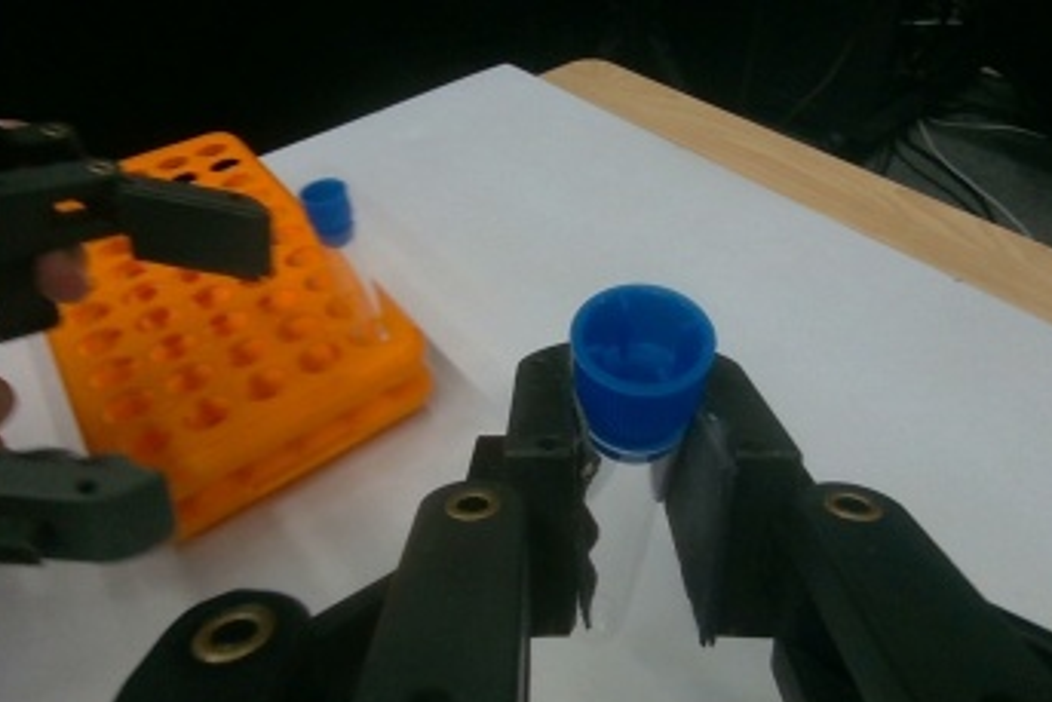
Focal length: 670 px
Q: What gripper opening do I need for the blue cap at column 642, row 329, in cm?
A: About 1.6 centimetres.
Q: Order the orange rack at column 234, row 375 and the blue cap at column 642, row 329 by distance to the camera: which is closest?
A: The blue cap is nearer.
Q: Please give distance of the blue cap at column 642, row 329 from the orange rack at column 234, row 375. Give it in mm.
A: I get 218 millimetres.
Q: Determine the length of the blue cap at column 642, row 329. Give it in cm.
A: Best guess, 2.3 centimetres.
